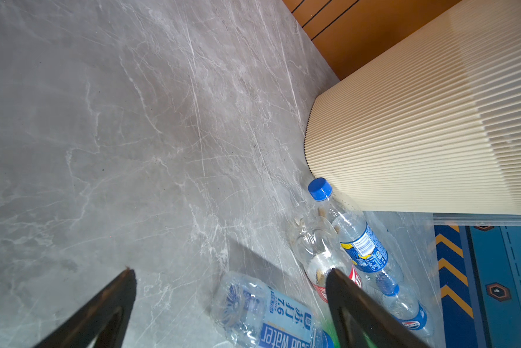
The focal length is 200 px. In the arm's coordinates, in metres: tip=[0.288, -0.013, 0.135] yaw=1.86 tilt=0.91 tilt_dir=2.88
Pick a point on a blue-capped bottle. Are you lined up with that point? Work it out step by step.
Blue-capped bottle: at (354, 239)
Going straight down, the gripper lands at: (158, 254)
Gap right in the image ≈ 0.278 m
Gap up in the image ≈ 0.006 m
Image right, in the arm's axes = (cos(yaw), sin(yaw)) = (cos(1.86), sin(1.86)) = (-0.285, 0.958)
Image up, in the arm's axes = (-sin(yaw), cos(yaw)) = (-0.958, -0.285)
Move = gap right · image right + gap up · image up = 0.278 · (-0.285, 0.958) + 0.006 · (-0.958, -0.285) = (-0.085, 0.265) m
Goal = tip + move = (0.288, -0.013) + (-0.085, 0.265) = (0.203, 0.252) m
Length of the move = √((-0.085)² + 0.265²) = 0.278 m
Lined up (within 0.02 m)? 0.278 ≥ 0.02, so no
